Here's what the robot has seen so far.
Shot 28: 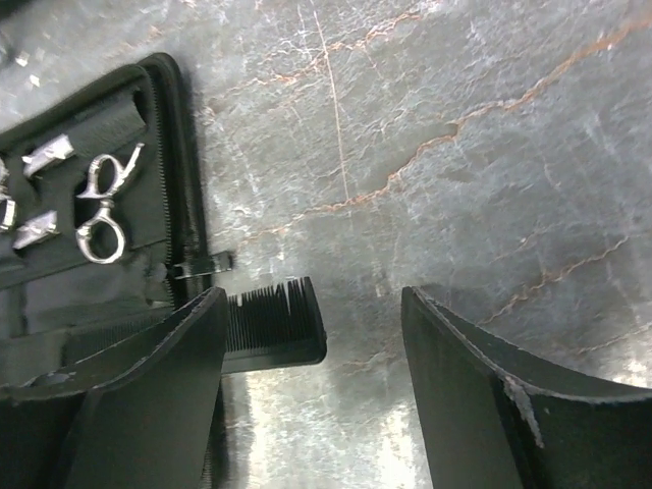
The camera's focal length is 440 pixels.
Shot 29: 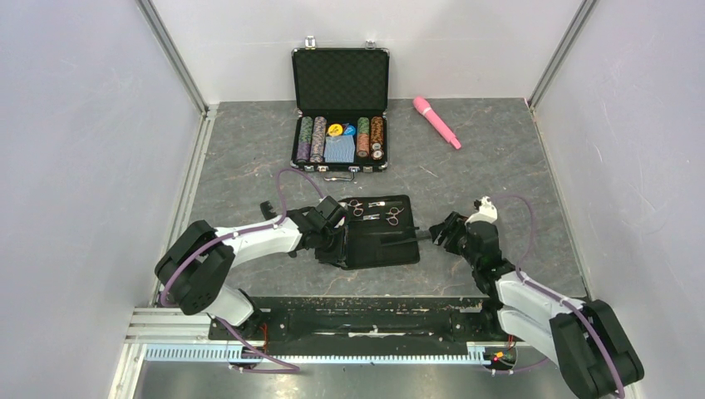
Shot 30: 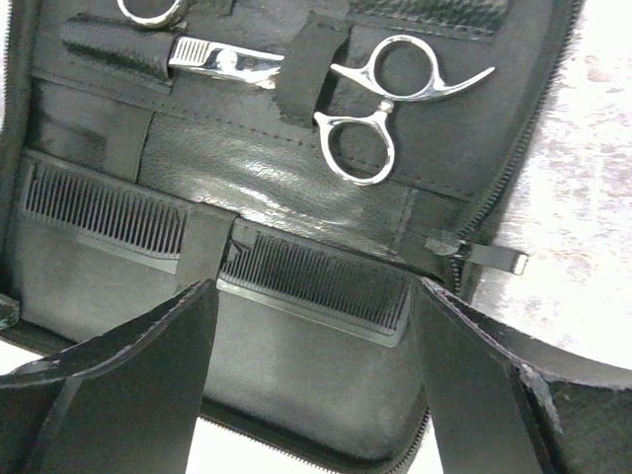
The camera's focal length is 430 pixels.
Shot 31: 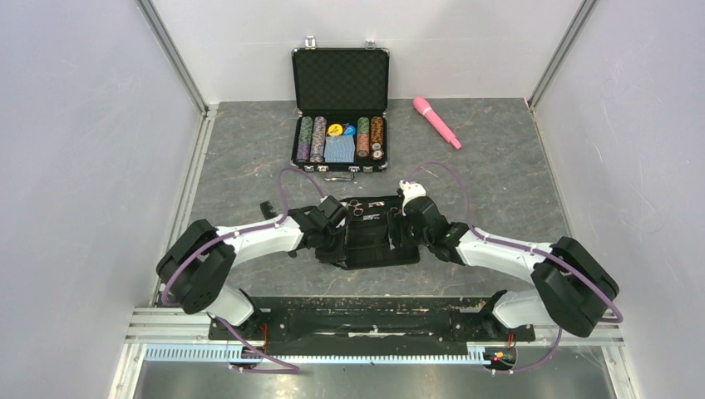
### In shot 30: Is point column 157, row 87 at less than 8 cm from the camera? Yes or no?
no

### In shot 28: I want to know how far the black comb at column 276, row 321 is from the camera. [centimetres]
16.3 cm, roughly.

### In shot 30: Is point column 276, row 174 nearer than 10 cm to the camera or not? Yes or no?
no

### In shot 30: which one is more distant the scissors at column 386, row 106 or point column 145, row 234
Point column 145, row 234, it's more distant.

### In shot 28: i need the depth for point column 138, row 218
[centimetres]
Around 21.5 cm.

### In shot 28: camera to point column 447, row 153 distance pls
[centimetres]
The camera is 15.2 cm from point column 447, row 153.

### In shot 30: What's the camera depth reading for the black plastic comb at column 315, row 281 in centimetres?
It's 17.2 cm away.

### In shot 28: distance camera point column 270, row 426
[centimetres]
Looks like 17.8 cm.

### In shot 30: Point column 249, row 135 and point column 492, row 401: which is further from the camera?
Point column 249, row 135, by depth.

